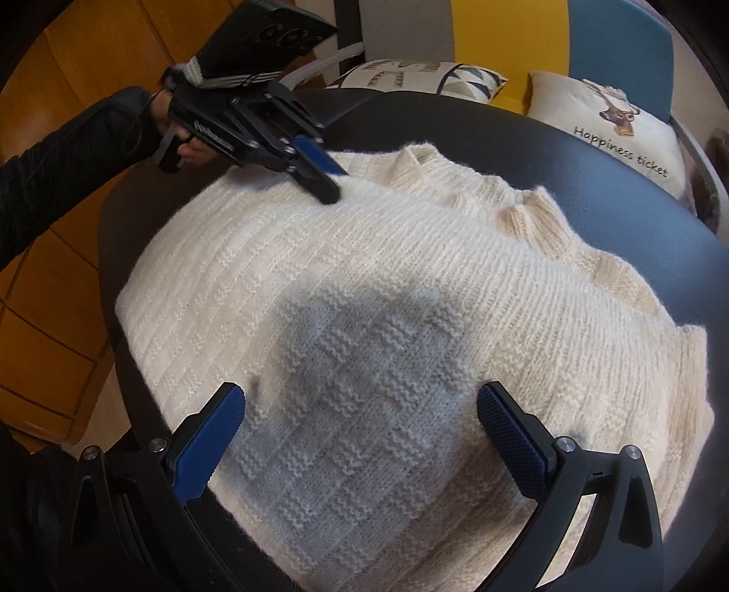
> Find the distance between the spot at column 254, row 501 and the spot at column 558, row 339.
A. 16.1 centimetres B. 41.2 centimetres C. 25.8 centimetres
A. 16.1 centimetres
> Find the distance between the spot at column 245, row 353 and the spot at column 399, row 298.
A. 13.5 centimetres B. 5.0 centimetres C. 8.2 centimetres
C. 8.2 centimetres
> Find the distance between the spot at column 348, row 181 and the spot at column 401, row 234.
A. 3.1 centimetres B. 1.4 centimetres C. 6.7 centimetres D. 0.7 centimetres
C. 6.7 centimetres
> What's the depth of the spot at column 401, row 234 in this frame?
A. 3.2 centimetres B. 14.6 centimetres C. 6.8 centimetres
B. 14.6 centimetres
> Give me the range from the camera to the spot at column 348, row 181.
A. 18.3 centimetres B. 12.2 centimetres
A. 18.3 centimetres
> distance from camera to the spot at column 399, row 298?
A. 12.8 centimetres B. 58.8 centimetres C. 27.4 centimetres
A. 12.8 centimetres
